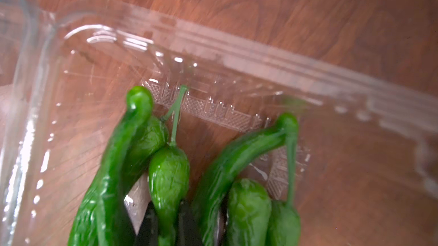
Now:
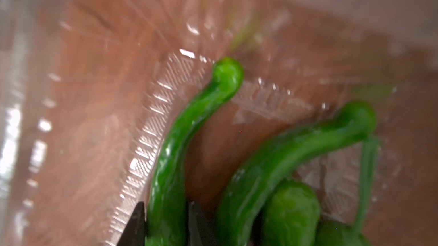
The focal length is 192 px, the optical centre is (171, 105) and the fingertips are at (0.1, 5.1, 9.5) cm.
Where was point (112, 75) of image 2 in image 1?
[97, 100]
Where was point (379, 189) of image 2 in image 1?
[299, 173]
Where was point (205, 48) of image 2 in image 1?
[168, 76]
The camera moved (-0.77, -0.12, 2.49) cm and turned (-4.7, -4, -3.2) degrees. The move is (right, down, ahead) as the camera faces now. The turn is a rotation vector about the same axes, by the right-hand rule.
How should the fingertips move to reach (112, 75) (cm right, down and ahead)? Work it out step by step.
Same point in image 1: (97, 100)
Lens distortion: small
Without the rotation = (97, 100) rotated by (4.7, 4, 3.2) degrees = (112, 81)
Shift in y = 81 - 75 = 6 px, too small to triangulate
Estimated depth ≈ 9.2 cm
Right of the camera = (x - centre x) * depth / focal length = (112 - 171) * 9.2 / 192 = -2.8 cm
Down from the camera = (y - centre y) * depth / focal length = (75 - 105) * 9.2 / 192 = -1.4 cm
From the fingertips = (right, down, depth) - fingertips = (-2.8, -1.4, 9.2) - (0.1, 5.1, 9.5) = (-2.9, -6.5, -0.3) cm
If I closed now, would that point be between the fingertips? no
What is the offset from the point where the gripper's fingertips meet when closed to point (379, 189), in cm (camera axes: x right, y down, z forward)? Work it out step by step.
Same point in image 1: (299, 173)
Lens distortion: small
Without the rotation = (299, 173) rotated by (4.7, 4, 3.2) degrees = (312, 166)
Shift in x = 312 - 379 = -67 px
Pixels from centre = 312 - 171 = 141 px
Depth = (focal length * move right - pixels from centre * move ahead) / shift = (192 * (-0.77) - 141 * 2.49) / (-67) = (-147.84 - 351.09) / (-67) = -498.93 / (-67) = 7.4 cm
Right of the camera ≈ 8.0 cm
Down from the camera ≈ 3.1 cm
From the fingertips = (right, down, depth) - fingertips = (8.0, 3.1, 7.4) - (0.1, 5.1, 9.5) = (7.9, -2.0, -2.1) cm
If I closed now, would that point be between the fingertips? no
